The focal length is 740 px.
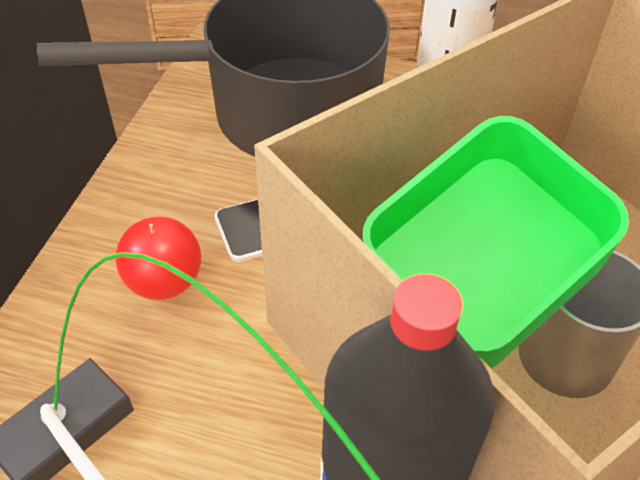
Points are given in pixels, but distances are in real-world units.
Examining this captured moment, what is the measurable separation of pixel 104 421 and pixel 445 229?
0.317 meters

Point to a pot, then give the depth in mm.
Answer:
(266, 52), 926 mm

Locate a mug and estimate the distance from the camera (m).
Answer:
[581,346], 0.581 m

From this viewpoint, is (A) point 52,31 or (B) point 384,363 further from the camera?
(A) point 52,31

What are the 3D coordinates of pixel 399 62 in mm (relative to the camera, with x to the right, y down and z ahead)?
(101, -226, 946)

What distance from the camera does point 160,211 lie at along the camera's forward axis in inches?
30.50

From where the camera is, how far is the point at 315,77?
0.918 m

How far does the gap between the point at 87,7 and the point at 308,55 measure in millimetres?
1915

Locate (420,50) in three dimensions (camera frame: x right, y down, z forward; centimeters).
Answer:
(11.3, -21.2, 83.2)

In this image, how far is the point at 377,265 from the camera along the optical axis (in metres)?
0.452

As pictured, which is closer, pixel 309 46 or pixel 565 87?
pixel 565 87

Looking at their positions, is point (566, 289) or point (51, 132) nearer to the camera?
point (566, 289)

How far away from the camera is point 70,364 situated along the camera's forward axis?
655mm

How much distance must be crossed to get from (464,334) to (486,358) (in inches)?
1.85

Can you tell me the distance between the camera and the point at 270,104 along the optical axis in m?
0.759

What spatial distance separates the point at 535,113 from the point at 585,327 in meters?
0.261

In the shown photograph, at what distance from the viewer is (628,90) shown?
2.373 feet

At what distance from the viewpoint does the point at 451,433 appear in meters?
0.350

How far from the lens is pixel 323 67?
93.1 centimetres
